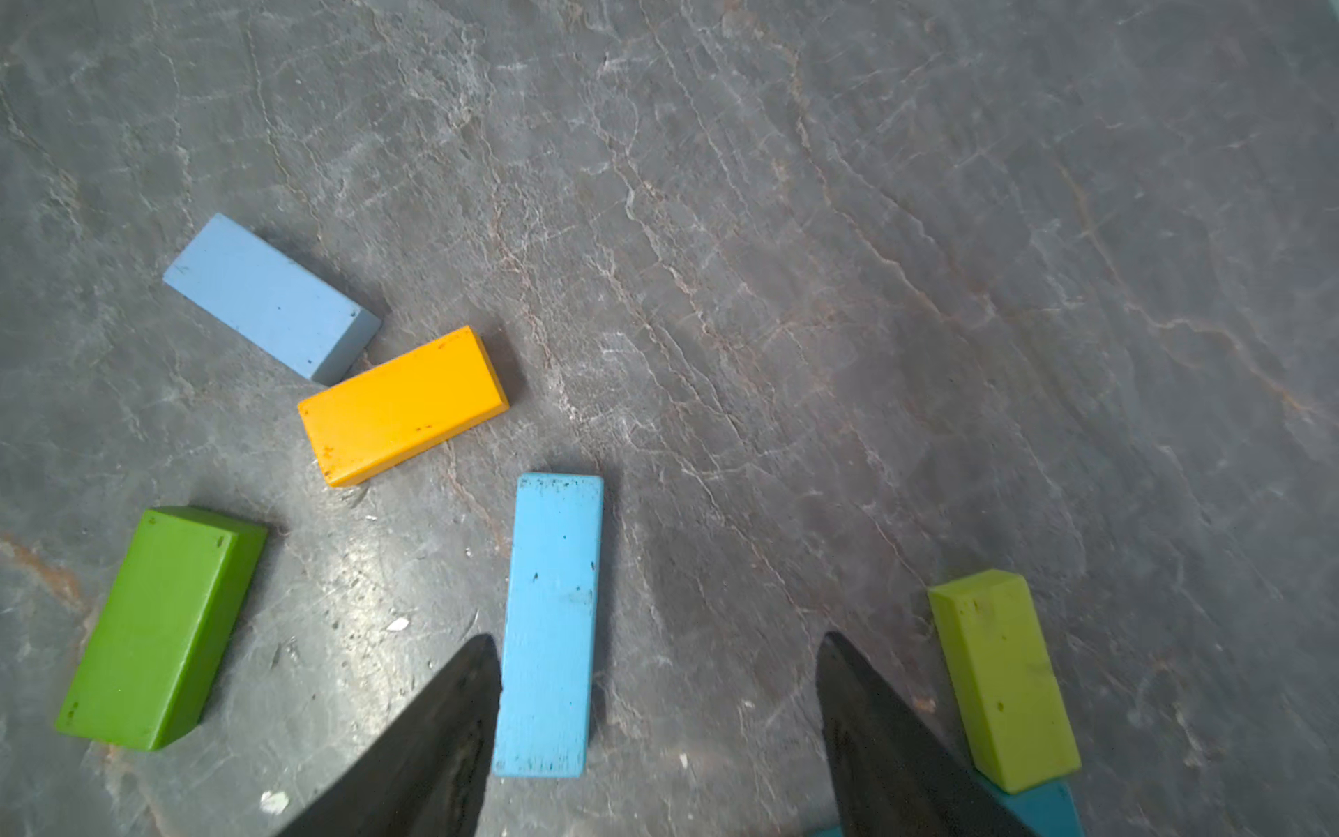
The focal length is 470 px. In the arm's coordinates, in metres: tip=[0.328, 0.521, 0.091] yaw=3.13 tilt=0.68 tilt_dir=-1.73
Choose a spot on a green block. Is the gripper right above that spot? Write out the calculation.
Green block: at (137, 692)
Going straight down, the gripper lands at: (635, 602)
Offset right in the image ≈ -0.147 m
Offset up in the image ≈ -0.020 m
Image right, in the arm's axes = (cos(yaw), sin(yaw)) = (cos(3.13), sin(3.13)) = (-1.000, 0.012)
Image up, in the arm's axes = (-sin(yaw), cos(yaw)) = (-0.012, -1.000)
Move = offset right · image right + offset up · image up = -0.147 · (-1.000, 0.012) + (-0.020) · (-0.012, -1.000) = (0.147, 0.018) m
Goal = tip + move = (0.328, 0.521) + (0.147, 0.018) = (0.475, 0.539) m
Distance to move = √(0.147² + 0.018²) = 0.148 m
Lined up (within 0.02 m)? 0.148 ≥ 0.02, so no
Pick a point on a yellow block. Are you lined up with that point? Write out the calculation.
Yellow block: at (429, 393)
Going straight down, the gripper lands at: (635, 602)
Offset right in the image ≈ -0.072 m
Offset up in the image ≈ 0.066 m
Image right, in the arm's axes = (cos(yaw), sin(yaw)) = (cos(3.13), sin(3.13)) = (-1.000, 0.012)
Image up, in the arm's axes = (-sin(yaw), cos(yaw)) = (-0.012, -1.000)
Move = offset right · image right + offset up · image up = -0.072 · (-1.000, 0.012) + 0.066 · (-0.012, -1.000) = (0.071, -0.067) m
Goal = tip + move = (0.328, 0.521) + (0.071, -0.067) = (0.399, 0.454) m
Distance to move = √(0.071² + (-0.067)²) = 0.098 m
Lined up (within 0.02 m)? 0.098 ≥ 0.02, so no
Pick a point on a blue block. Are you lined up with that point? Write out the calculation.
Blue block: at (230, 271)
Going straight down, the gripper lands at: (635, 602)
Offset right in the image ≈ -0.140 m
Offset up in the image ≈ 0.103 m
Image right, in the arm's axes = (cos(yaw), sin(yaw)) = (cos(3.13), sin(3.13)) = (-1.000, 0.012)
Image up, in the arm's axes = (-sin(yaw), cos(yaw)) = (-0.012, -1.000)
Move = offset right · image right + offset up · image up = -0.140 · (-1.000, 0.012) + 0.103 · (-0.012, -1.000) = (0.139, -0.105) m
Goal = tip + move = (0.328, 0.521) + (0.139, -0.105) = (0.467, 0.416) m
Distance to move = √(0.139² + (-0.105)²) = 0.174 m
Lined up (within 0.02 m)? 0.174 ≥ 0.02, so no
